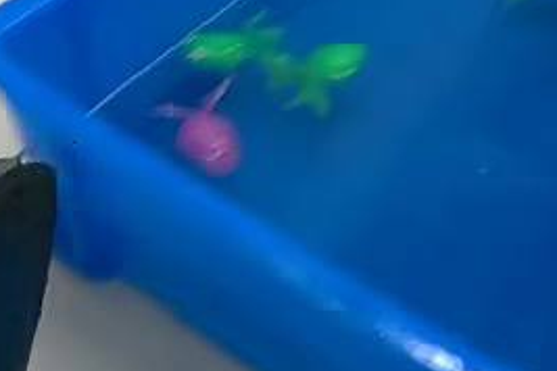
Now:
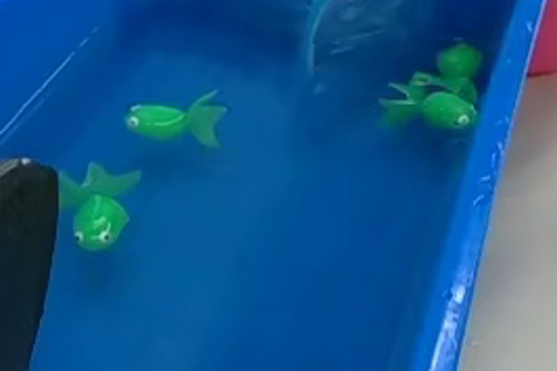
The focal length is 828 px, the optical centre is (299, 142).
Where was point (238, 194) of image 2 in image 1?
[500, 58]
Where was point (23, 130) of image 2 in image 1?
out of view
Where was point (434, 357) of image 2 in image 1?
out of view
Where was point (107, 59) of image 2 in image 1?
out of view
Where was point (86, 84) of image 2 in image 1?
out of view
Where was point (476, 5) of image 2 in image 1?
out of view
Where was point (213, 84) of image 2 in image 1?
out of view
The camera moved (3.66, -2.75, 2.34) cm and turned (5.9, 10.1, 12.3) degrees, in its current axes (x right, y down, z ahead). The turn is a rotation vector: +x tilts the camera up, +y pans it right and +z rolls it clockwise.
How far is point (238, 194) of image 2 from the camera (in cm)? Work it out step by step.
Match in image 1: (500, 58)
Lens distortion: small
With the camera's turn undone = (500, 58) rotated by (-5.9, -10.1, -12.3) degrees = (338, 120)
Shift in x = 338 - 238 = 100 px
Pixels from centre = 338 - 299 = 39 px
Depth = (focal length · move right - pixels from centre · move ahead) / shift = (828 · 3.66 - 39 · 2.34) / 100 = (3030.48 - 91.26) / 100 = 2939.22 / 100 = 29.4 cm
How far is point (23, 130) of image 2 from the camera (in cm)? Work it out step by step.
Match in image 1: out of view, so can't triangulate
Estimated depth ≈ 30.6 cm
